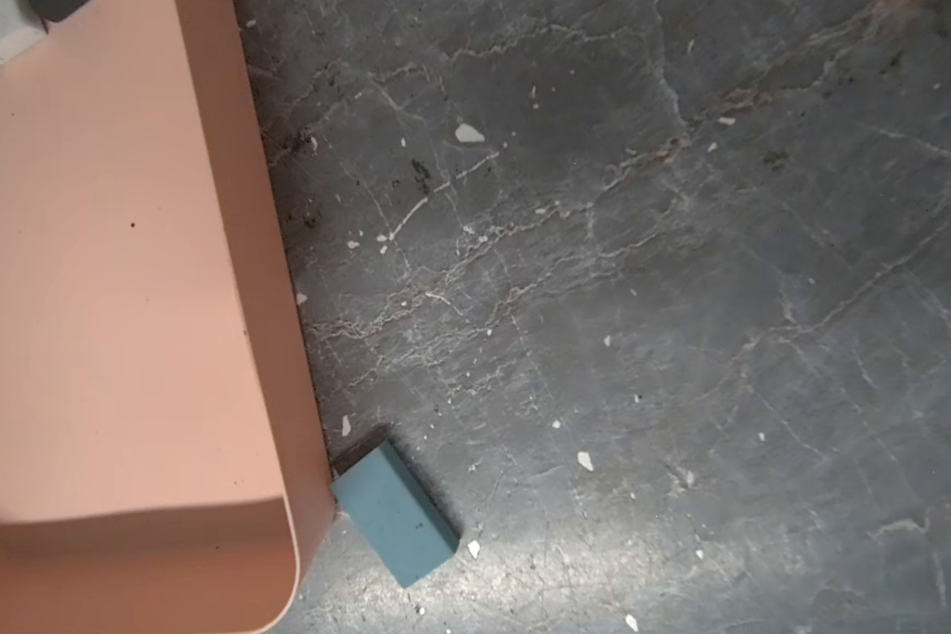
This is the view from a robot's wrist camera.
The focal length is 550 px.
Give me the width of the blue eraser at (382,496), please. (Unit: mm) Answer: 27 mm
Before I go further, how long is the blue eraser at (382,496), in mm? Answer: 44 mm
